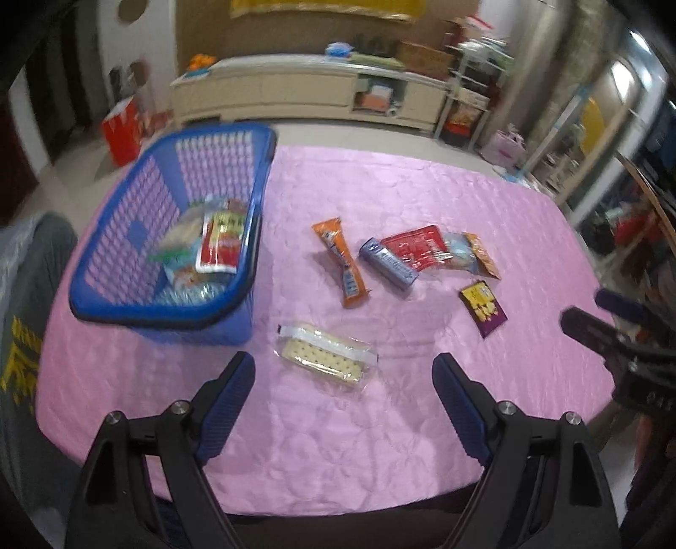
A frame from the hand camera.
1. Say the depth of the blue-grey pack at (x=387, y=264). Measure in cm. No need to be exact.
~31 centimeters.
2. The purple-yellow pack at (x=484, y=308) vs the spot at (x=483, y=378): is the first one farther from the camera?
Yes.
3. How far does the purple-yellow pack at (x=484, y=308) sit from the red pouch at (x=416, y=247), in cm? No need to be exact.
~12 centimeters.
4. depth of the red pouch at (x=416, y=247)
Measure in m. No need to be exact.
~0.33 meters.
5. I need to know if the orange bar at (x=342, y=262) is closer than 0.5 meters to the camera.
Yes.
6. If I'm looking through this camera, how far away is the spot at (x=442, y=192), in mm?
~440 millimeters.
